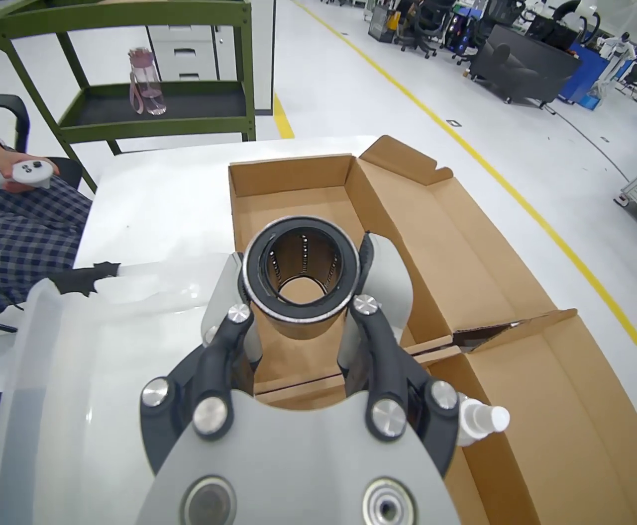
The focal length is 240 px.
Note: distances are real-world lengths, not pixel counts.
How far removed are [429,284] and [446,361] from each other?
8.7 centimetres

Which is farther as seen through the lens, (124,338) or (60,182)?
(60,182)

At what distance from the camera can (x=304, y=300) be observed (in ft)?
1.066

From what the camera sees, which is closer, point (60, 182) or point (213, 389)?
point (213, 389)

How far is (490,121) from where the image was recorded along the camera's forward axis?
2.275 meters

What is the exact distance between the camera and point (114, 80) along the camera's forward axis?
1.875 metres

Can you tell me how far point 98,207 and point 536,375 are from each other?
0.686 metres

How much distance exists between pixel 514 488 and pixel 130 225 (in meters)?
0.574

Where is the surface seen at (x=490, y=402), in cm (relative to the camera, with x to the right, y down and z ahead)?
(17.5, 14.0, 21.3)

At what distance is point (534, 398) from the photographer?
0.784 ft

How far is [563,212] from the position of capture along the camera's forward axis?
1562 mm

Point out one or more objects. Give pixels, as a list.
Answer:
- black-rimmed cylindrical bearing (301, 281)

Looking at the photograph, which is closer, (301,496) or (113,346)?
(301,496)

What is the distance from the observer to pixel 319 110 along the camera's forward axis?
1918mm

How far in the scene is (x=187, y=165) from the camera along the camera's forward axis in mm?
462

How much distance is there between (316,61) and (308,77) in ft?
1.743

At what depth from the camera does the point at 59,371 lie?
9.79 inches

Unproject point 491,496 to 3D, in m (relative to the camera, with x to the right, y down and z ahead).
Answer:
(0.184, 0.240, 0.207)
